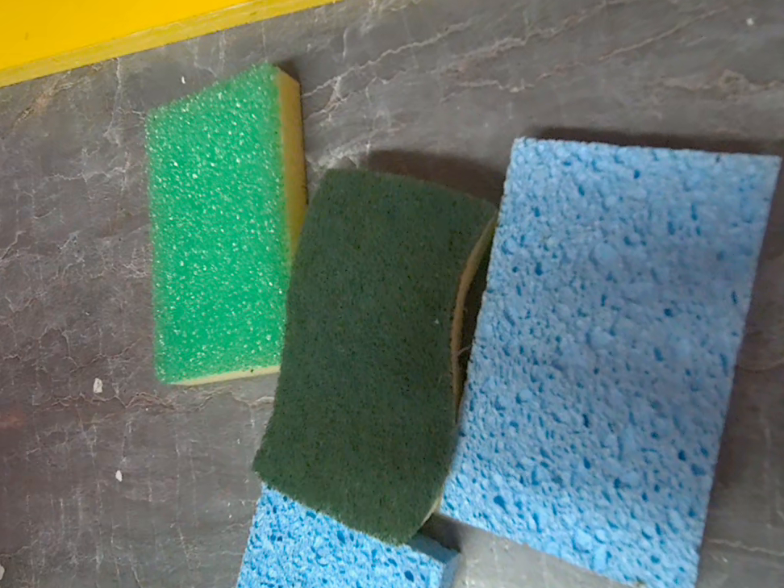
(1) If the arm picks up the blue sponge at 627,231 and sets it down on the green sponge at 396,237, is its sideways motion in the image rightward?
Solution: no
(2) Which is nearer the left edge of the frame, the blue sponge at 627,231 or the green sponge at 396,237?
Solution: the green sponge
